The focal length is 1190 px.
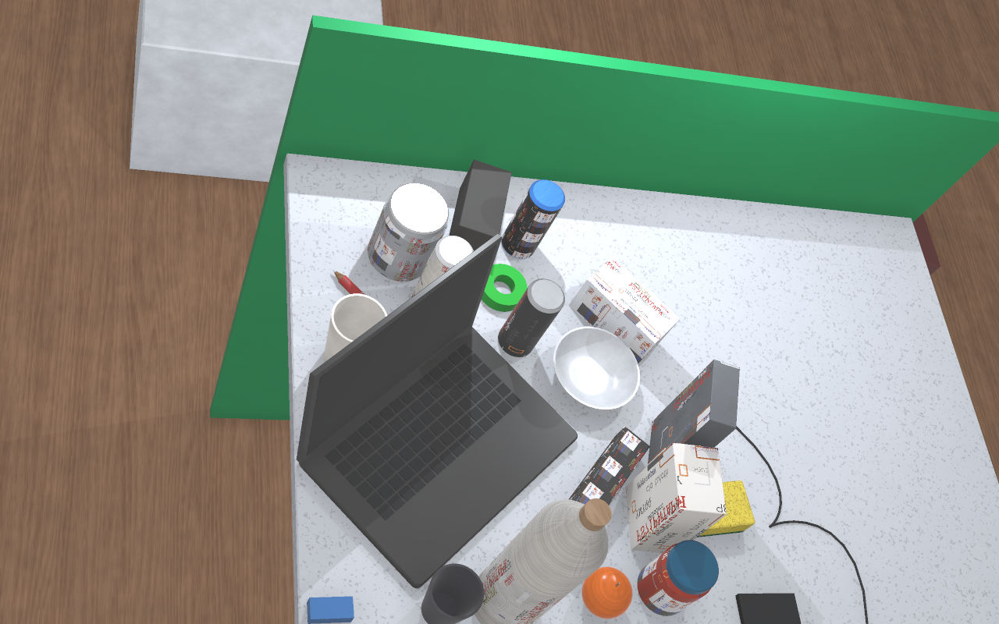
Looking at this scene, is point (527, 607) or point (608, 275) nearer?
point (527, 607)

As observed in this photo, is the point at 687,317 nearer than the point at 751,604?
No

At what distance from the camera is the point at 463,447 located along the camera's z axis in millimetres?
1560

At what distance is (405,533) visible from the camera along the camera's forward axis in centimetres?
147.5

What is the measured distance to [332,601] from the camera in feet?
4.587

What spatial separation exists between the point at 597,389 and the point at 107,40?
1.764 m

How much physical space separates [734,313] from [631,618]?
0.532m

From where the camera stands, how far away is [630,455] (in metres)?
1.603

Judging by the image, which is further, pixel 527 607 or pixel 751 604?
pixel 751 604

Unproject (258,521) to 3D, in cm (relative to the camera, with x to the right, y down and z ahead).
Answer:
(-48.1, 41.9, 238.5)

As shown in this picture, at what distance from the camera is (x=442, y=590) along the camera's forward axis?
1.457 m

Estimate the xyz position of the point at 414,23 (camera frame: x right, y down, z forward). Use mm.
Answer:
(-227, -773, 3199)

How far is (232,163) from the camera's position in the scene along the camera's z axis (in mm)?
2717

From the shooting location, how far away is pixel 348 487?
4.863 feet

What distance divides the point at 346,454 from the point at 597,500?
1.299 ft

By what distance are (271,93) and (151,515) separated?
90.3 centimetres

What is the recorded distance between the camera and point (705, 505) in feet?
4.811
